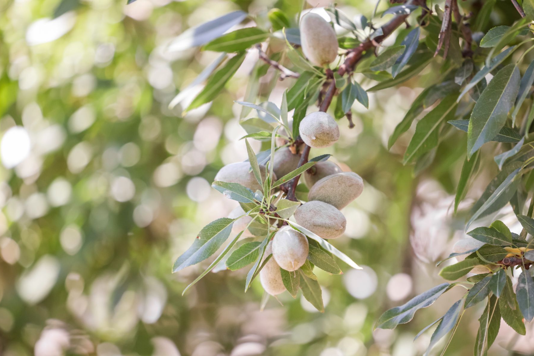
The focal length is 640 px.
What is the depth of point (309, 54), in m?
0.461
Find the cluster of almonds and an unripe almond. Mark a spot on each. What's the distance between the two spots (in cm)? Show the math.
Cluster of almonds: pixel (316, 178), depth ≈ 45.5 cm
Unripe almond: pixel (240, 175), depth ≈ 44.0 cm
Gap in the image plane ≈ 5.3 cm
Depth gap = 45.5 - 44.0 = 1.5 cm
Total distance = √(gap in the image plane² + depth gap²) = √(5.3² + 1.5²) = 5.5 cm
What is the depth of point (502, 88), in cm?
40.5
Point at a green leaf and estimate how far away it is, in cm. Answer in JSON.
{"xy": [492, 108], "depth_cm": 39.8}
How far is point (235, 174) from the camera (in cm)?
44.2
